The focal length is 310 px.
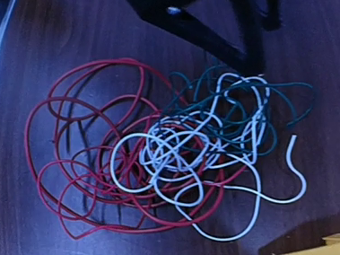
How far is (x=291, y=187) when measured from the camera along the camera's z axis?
228mm

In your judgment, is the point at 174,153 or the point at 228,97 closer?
the point at 174,153

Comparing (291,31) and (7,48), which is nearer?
(291,31)

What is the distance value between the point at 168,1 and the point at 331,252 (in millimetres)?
164

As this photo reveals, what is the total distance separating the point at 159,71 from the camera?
0.28 m

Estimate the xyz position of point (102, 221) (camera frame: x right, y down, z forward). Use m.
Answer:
(-0.056, 0.077, 0.240)

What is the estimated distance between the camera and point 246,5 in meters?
0.14

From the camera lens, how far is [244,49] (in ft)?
0.53

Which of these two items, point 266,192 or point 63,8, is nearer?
point 266,192

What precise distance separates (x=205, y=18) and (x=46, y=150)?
0.20 m

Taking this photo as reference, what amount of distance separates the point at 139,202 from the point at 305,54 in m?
0.20

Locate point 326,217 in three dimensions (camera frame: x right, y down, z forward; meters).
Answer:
(0.124, 0.074, 0.214)

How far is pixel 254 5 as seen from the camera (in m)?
0.14

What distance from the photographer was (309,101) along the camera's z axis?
0.814ft

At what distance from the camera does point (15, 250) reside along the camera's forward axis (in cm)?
24.1

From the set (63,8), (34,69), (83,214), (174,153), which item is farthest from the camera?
(63,8)

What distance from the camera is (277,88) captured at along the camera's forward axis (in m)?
0.26

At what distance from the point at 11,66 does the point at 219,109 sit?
233mm

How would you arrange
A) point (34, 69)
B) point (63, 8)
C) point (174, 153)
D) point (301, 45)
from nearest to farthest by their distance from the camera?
point (174, 153) < point (301, 45) < point (34, 69) < point (63, 8)

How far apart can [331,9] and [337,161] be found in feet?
0.55

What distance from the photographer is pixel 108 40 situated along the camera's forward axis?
29.8cm

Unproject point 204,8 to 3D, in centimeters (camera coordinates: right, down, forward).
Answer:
(3.3, -12.2, 29.6)

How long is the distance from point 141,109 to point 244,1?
15.2cm
